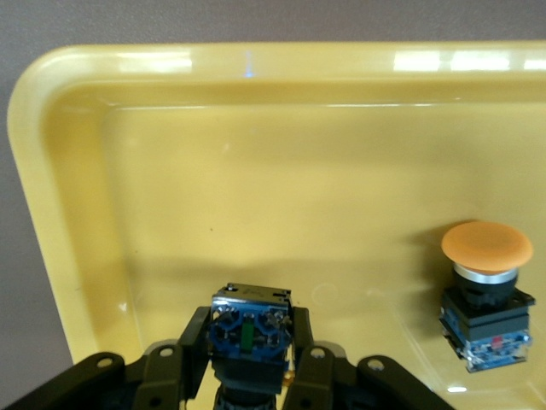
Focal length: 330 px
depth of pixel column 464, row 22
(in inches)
6 in
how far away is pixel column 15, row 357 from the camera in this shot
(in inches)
8 in
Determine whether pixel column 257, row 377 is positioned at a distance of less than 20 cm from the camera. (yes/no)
yes
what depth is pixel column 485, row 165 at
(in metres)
0.17 m
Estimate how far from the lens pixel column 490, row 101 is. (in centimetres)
16 cm
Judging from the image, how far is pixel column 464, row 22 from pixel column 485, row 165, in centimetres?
7 cm
